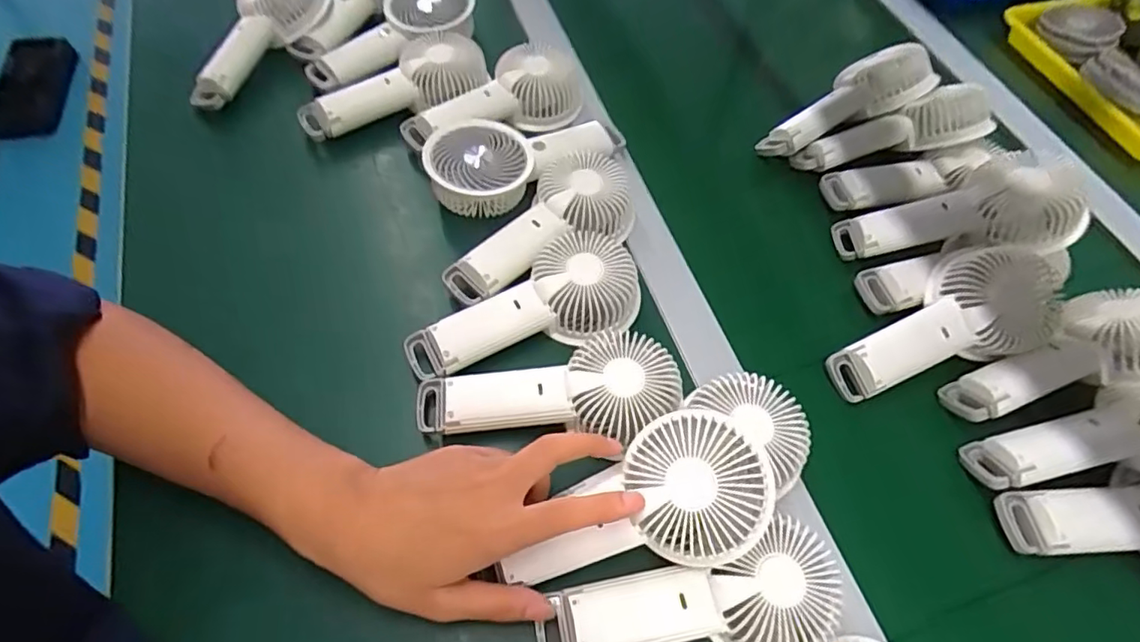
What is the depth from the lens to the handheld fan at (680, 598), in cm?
33.5
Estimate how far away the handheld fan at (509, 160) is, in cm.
50.3
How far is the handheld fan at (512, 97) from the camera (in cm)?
54.5
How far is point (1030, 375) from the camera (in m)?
0.409
